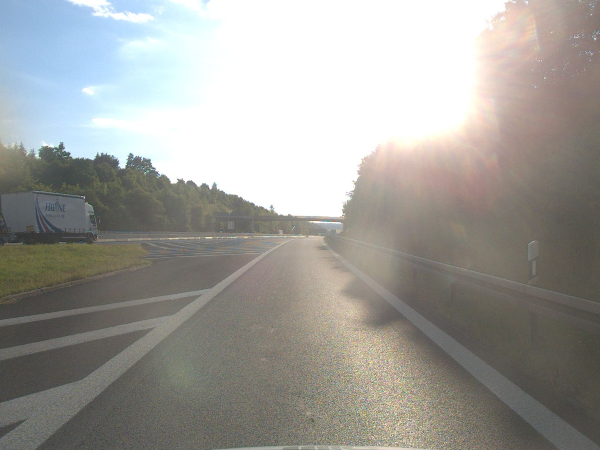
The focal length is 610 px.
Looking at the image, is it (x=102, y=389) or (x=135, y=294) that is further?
(x=135, y=294)

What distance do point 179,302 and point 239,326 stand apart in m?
2.90

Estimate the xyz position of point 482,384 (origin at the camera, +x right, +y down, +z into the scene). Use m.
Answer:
(1.85, 1.54, 6.14)

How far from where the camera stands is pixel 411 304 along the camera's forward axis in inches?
465

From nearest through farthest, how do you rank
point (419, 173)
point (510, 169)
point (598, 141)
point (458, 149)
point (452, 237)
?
point (598, 141) → point (510, 169) → point (452, 237) → point (458, 149) → point (419, 173)

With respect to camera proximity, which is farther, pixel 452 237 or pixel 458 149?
pixel 458 149

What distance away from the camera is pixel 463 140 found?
1078 inches

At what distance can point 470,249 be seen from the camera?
2152 centimetres

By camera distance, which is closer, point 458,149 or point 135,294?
point 135,294

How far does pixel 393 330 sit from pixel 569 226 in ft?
31.0

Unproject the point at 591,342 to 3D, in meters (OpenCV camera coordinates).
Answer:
(3.79, 1.45, 7.88)

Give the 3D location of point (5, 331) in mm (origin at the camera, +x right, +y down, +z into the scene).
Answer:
(-4062, 1399, 8341)

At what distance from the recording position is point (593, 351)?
7.35 m

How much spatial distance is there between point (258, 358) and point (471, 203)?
22.4m

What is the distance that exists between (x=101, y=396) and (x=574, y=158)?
1447 centimetres

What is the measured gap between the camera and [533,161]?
19128mm

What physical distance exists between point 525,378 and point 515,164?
52.3 feet

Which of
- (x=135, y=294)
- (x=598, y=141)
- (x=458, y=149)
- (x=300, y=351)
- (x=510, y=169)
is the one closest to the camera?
(x=300, y=351)

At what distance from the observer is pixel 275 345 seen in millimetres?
7656

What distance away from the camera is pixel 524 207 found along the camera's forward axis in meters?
21.1

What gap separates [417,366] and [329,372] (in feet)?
3.52

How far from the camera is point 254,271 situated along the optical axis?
19.5 m

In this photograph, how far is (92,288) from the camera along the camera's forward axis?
45.7 feet
